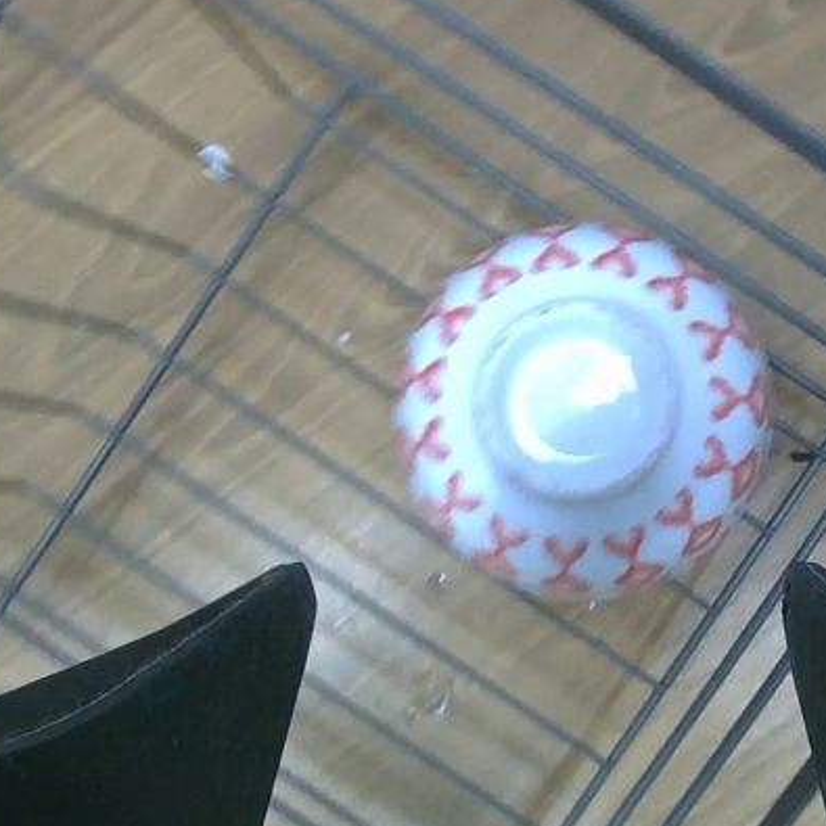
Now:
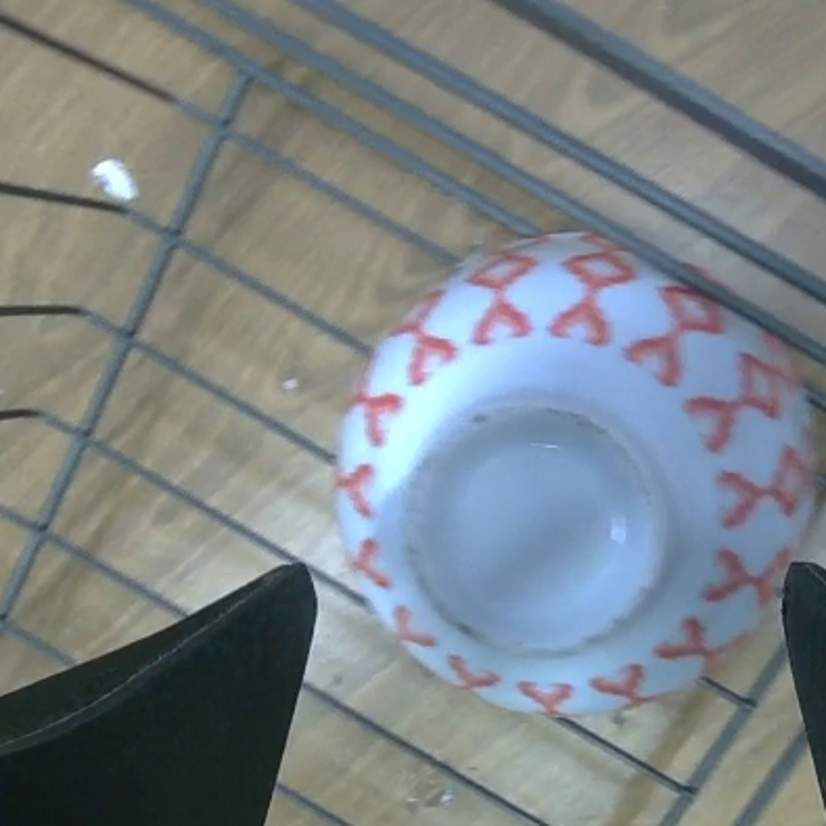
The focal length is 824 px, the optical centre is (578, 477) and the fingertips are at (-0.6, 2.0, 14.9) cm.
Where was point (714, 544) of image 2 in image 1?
[705, 431]
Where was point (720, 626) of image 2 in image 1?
[705, 503]
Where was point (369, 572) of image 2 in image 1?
[429, 448]
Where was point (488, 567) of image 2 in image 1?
[541, 423]
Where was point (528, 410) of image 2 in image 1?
[579, 309]
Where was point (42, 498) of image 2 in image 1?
[124, 409]
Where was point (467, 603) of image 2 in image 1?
[519, 453]
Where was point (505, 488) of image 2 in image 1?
[557, 366]
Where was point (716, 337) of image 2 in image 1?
[712, 286]
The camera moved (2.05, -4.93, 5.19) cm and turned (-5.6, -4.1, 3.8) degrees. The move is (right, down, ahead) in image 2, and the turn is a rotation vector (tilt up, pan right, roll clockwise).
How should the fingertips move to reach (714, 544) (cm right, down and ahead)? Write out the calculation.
In image 1: (705, 431)
Lens distortion: small
Without the rotation = (705, 431) rotated by (5.6, 4.1, -3.8) degrees = (762, 338)
Disparity in y = 338 - 544 = -206 px
Pixels from centre = 338 - 477 = -139 px
Depth = (focal length · move down - pixels from centre · move ahead) / disparity = (824 · (-4.93) - (-139) · 5.19) / (-206) = (-4062.32 - (-721.41)) / (-206) = -3340.91 / (-206) = 16.2 cm
Right of the camera = (x - centre x) · depth / focal length = (714 - 578) · 16.2 / 824 = 2.7 cm
Down from the camera = (y - centre y) · depth / focal length = (544 - 477) · 16.2 / 824 = 1.3 cm
From the fingertips = (right, down, depth) - fingertips = (2.7, 1.3, 16.2) - (-0.6, 2.0, 14.9) = (3.3, -0.7, 1.3) cm
Is that point where the fingertips would close? maybe
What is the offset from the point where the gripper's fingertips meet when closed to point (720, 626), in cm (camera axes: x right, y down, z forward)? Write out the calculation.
In image 1: (705, 503)
Lens distortion: small
Without the rotation = (705, 503) rotated by (5.6, 4.1, -3.8) degrees = (765, 412)
Disparity in y = 412 - 626 = -214 px
Pixels from centre = 412 - 477 = -65 px
Depth = (focal length · move down - pixels from centre · move ahead) / disparity = (824 · (-4.93) - (-65) · 5.19) / (-214) = (-4062.32 - (-337.35)) / (-214) = -3724.97 / (-214) = 17.4 cm
Right of the camera = (x - centre x) · depth / focal length = (720 - 578) · 17.4 / 824 = 3.0 cm
Down from the camera = (y - centre y) · depth / focal length = (626 - 477) · 17.4 / 824 = 3.1 cm
From the fingertips = (right, down, depth) - fingertips = (3.0, 3.1, 17.4) - (-0.6, 2.0, 14.9) = (3.6, 1.1, 2.5) cm
Is that point where the fingertips would close? no
